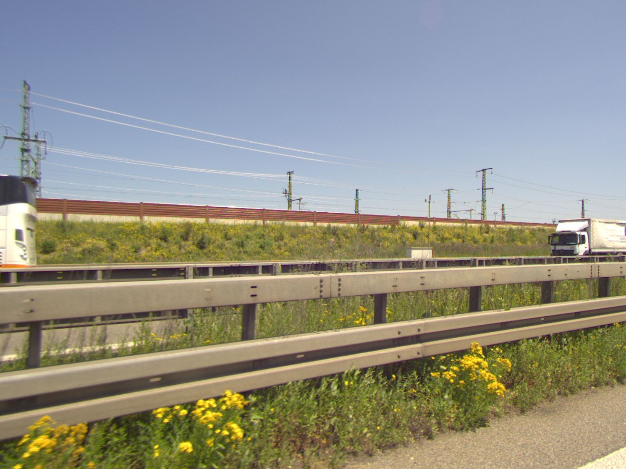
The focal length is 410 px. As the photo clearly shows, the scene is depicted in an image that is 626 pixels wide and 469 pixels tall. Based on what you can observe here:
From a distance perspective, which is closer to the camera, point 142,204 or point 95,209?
point 95,209

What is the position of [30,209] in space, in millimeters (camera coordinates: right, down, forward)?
(-7918, -692, 12072)

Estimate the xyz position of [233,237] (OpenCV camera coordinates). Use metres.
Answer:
(-6.13, 0.22, 32.53)

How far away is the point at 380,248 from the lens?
110 ft

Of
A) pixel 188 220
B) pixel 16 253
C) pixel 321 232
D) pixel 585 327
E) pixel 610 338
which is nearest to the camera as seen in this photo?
pixel 610 338

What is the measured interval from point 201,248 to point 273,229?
6.87m

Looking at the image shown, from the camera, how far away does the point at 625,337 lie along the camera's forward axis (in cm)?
474

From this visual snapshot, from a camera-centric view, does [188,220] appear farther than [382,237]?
No

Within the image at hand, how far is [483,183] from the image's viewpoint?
66.2m

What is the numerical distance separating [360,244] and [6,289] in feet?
105

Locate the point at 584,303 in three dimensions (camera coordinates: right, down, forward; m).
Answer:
(3.21, 0.78, 4.71)

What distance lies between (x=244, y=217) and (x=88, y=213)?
23821 millimetres

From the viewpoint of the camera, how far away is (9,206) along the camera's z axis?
39.0 ft

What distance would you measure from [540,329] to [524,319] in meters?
0.23

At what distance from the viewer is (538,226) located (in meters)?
50.8

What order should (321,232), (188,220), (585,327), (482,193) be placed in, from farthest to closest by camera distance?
(482,193) → (321,232) → (188,220) → (585,327)

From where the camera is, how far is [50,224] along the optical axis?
484 inches

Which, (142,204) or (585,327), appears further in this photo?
(142,204)

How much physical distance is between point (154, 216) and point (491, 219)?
38.7m

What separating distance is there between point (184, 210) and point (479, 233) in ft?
101

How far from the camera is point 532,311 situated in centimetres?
432

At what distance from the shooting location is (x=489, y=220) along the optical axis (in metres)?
50.1

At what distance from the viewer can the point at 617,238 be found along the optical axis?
33140 mm
